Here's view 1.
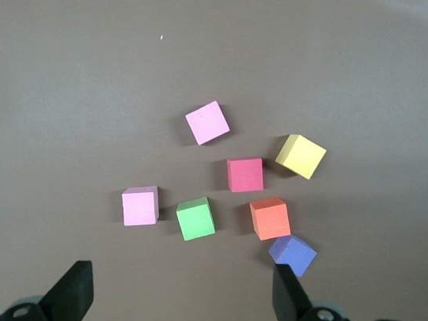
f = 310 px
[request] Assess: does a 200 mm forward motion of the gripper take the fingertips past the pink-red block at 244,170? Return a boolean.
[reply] False
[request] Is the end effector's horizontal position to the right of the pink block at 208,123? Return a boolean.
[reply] False
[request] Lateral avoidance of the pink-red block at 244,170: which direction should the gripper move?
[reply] Left
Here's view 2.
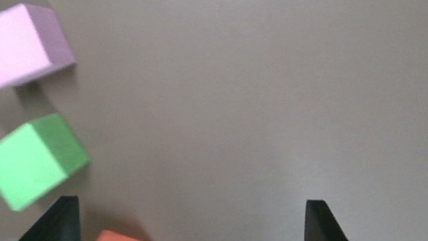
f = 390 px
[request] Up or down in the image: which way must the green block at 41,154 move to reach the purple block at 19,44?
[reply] Up
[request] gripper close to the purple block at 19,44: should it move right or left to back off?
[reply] Right
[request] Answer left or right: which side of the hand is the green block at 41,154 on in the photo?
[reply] Left
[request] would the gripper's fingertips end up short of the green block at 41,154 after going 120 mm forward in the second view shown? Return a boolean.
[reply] True
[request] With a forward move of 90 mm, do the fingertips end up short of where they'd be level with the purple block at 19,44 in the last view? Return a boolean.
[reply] True
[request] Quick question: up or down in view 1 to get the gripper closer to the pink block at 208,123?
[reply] Up
